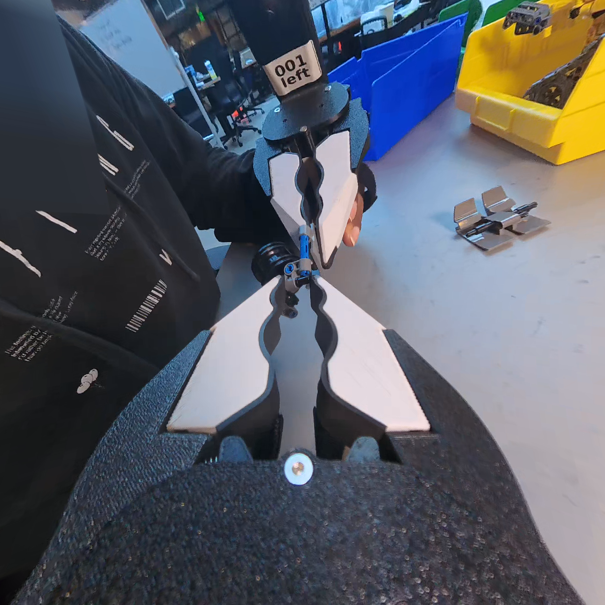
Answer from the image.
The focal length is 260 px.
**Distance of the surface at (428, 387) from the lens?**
73 millimeters

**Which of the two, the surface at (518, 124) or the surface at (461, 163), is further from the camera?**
the surface at (461, 163)

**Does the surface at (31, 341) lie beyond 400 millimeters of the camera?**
no

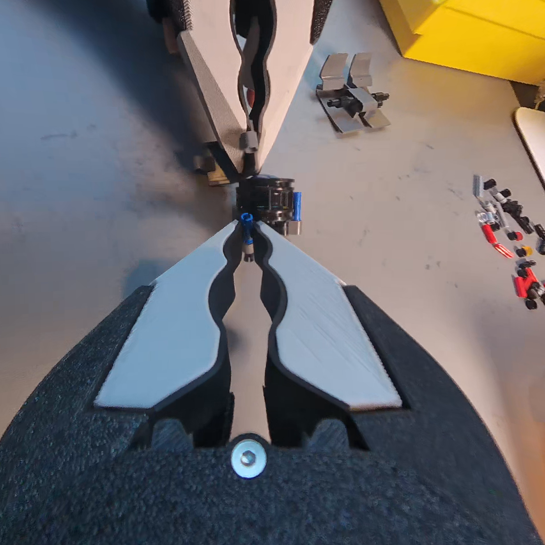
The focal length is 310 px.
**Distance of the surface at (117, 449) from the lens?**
56 millimeters

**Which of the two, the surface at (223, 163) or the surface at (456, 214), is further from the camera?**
the surface at (456, 214)

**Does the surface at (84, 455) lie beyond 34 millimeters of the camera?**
yes

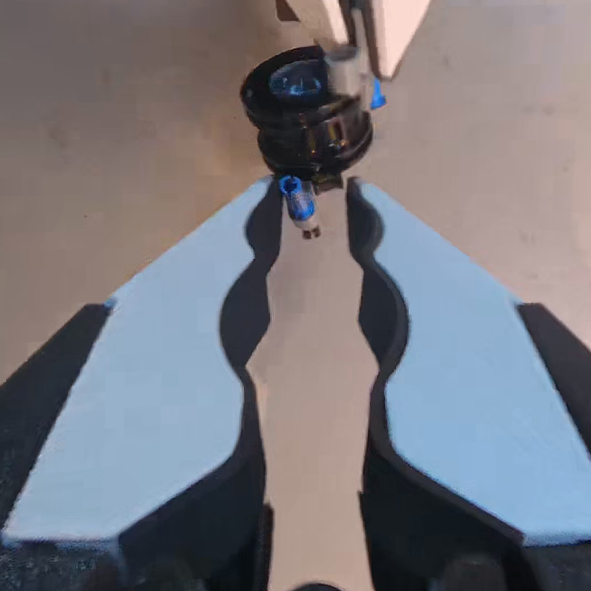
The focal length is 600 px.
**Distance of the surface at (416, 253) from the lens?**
106 millimeters

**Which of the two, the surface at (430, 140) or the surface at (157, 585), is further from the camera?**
the surface at (430, 140)

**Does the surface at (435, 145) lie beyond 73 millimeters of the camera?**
yes

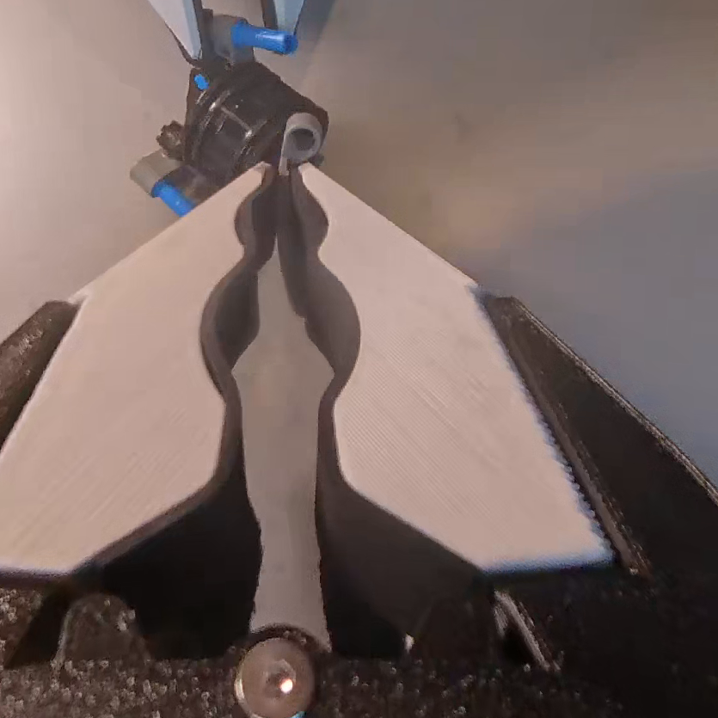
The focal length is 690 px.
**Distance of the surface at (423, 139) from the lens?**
173 millimeters

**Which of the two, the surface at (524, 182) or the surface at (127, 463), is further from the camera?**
the surface at (524, 182)

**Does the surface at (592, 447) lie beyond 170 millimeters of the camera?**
no

